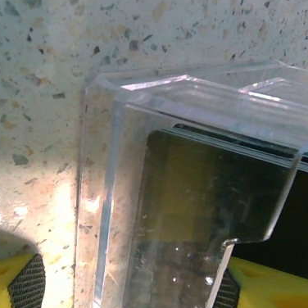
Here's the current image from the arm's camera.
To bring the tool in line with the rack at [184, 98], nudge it right.
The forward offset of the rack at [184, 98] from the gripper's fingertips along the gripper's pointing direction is 1.7 centimetres.
